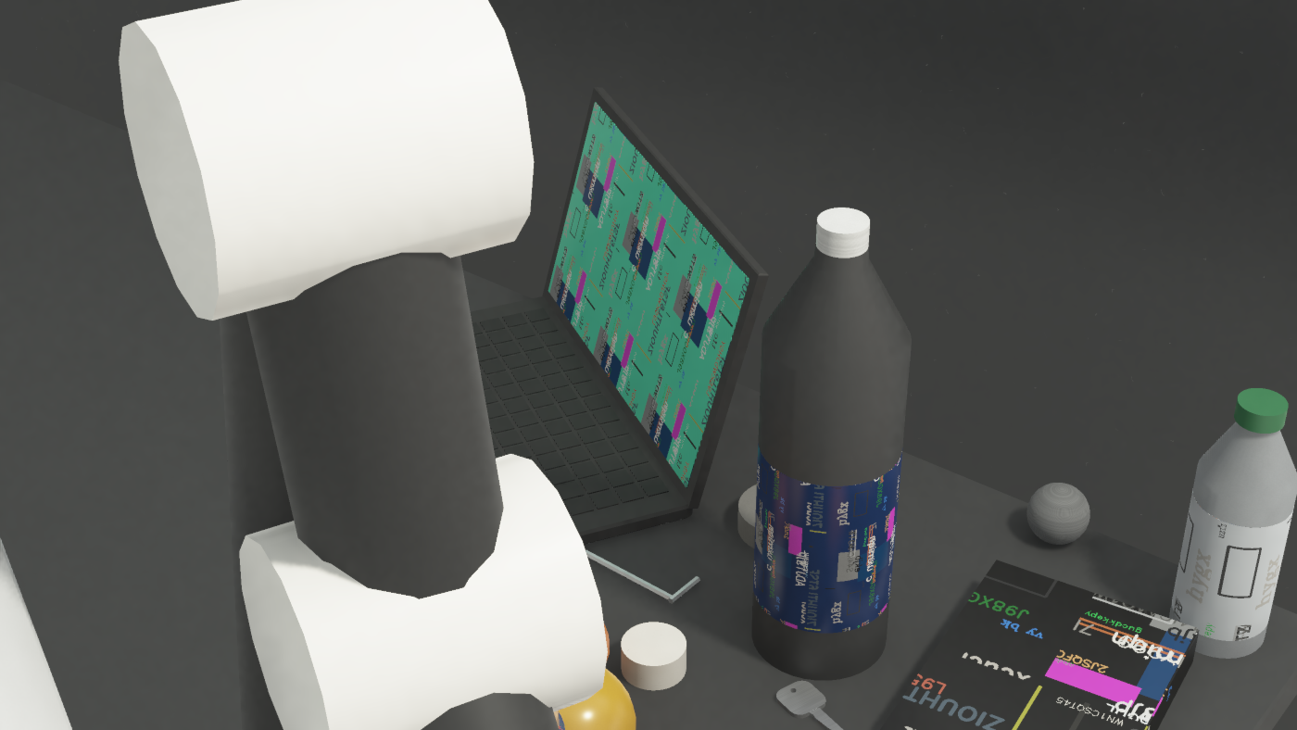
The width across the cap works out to 4 centimetres.
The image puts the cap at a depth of 126 centimetres.
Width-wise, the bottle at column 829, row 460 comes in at 9 centimetres.
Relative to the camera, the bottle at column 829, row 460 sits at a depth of 118 centimetres.
